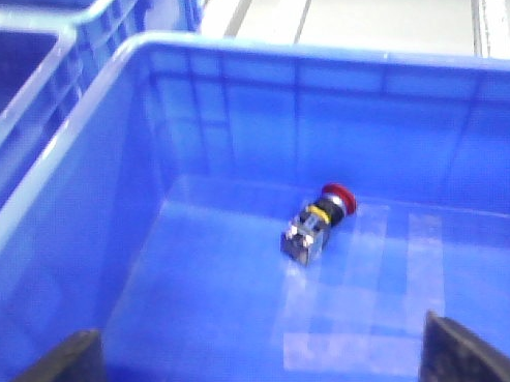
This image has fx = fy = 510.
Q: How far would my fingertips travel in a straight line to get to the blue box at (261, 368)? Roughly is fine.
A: Approximately 30 cm.
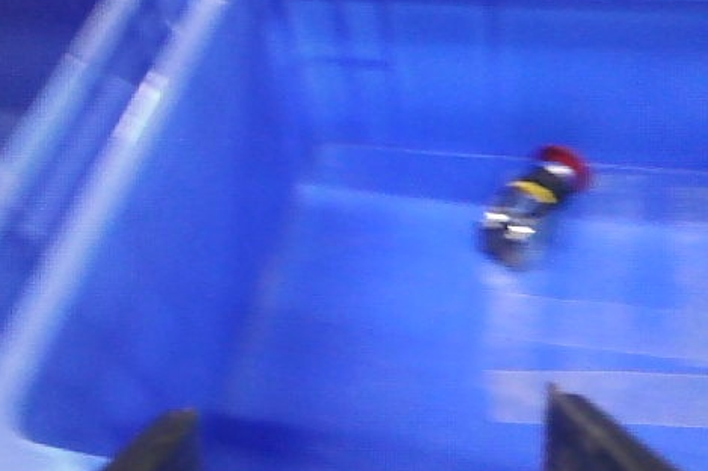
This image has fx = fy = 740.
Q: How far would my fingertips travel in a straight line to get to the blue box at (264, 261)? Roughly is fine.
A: Approximately 36 cm.
